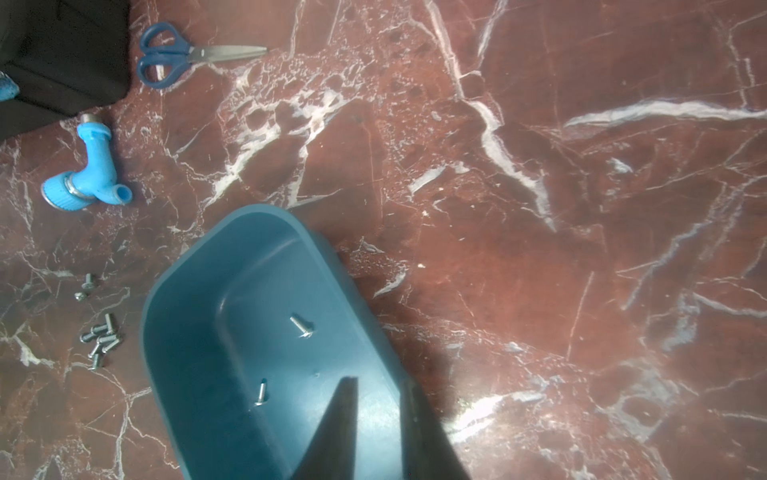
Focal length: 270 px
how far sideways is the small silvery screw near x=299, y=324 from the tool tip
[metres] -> Best guess: 0.071 metres to the left.
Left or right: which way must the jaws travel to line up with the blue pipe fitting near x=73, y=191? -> Easy: left.
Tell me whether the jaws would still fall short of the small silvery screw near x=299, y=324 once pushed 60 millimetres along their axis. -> yes
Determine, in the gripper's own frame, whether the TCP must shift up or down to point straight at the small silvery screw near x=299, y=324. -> It's down in the gripper's frame.
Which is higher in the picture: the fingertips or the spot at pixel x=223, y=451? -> The fingertips are higher in the picture.
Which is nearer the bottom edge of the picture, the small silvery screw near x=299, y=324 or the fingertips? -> The fingertips are closer to the bottom edge than the small silvery screw near x=299, y=324.
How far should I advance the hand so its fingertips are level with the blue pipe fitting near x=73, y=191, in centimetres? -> It's 22.1 centimetres.
